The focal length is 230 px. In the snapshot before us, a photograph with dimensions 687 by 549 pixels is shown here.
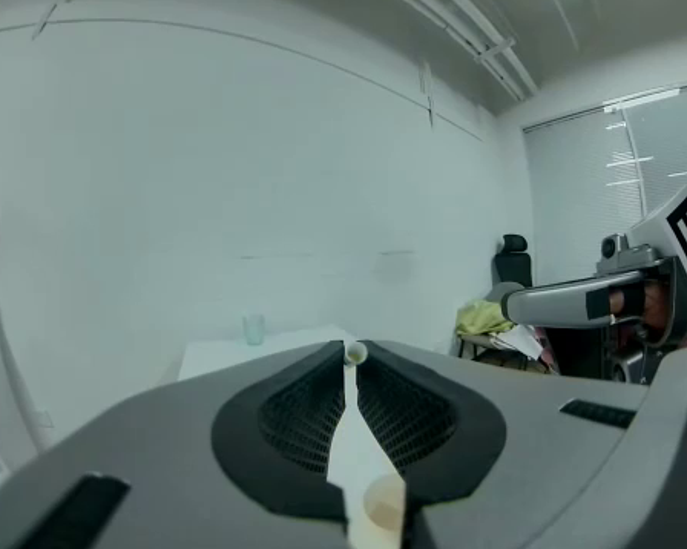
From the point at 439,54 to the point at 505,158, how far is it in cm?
134.1

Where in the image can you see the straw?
(355, 355)

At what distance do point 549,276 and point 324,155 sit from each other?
2436 mm

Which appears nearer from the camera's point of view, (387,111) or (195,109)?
(195,109)

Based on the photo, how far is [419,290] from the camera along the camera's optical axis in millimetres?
1431

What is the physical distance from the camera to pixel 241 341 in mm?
809

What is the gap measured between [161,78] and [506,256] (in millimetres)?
2736

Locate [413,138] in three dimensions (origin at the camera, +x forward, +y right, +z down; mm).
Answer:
(1299, 461, -871)

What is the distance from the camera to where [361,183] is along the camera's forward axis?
1.12 meters

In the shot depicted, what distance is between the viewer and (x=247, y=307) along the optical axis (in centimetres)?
90.4

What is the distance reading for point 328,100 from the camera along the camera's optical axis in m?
0.97

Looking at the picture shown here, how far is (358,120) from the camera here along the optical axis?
1074 millimetres

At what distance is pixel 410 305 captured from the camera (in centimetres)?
139.6

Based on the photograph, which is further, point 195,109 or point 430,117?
point 430,117

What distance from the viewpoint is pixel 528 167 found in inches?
74.36

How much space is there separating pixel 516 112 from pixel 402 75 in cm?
169.5

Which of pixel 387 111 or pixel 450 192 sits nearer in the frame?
pixel 387 111

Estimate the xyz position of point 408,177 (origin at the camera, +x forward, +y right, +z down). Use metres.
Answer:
(1.302, 0.404, -0.590)
